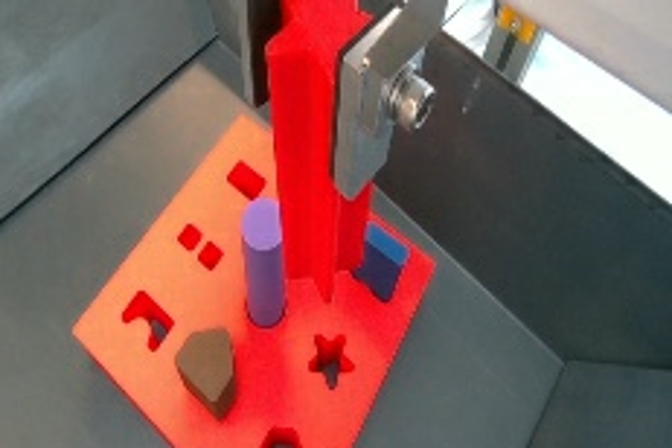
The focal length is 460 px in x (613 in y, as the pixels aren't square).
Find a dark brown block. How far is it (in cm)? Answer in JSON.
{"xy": [205, 362], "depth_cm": 32.2}
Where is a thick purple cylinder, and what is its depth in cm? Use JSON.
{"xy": [263, 248], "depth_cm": 30.4}
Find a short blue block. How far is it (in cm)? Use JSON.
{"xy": [385, 257], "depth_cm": 36.5}
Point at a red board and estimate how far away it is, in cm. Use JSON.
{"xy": [187, 269], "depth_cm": 40.7}
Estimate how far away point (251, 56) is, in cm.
14.2
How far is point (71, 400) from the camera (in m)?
0.41
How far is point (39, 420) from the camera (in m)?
0.40
